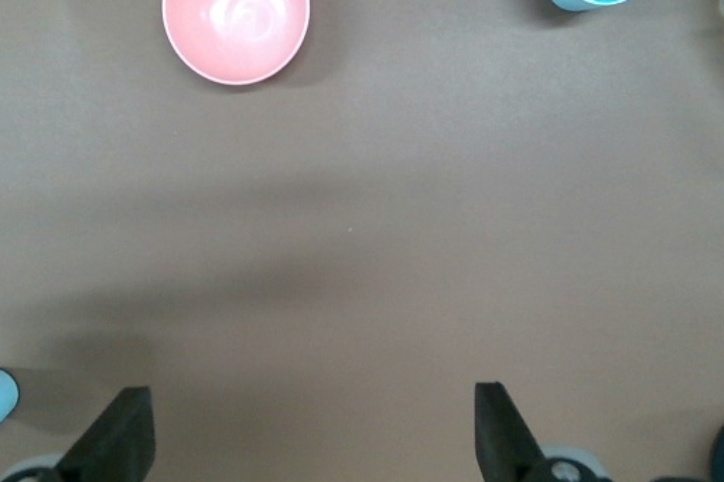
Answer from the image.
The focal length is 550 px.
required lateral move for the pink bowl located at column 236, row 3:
left
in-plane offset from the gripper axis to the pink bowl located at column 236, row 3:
left 9.5 cm and up 19.5 cm
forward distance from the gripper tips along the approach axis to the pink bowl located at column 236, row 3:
37.6 cm
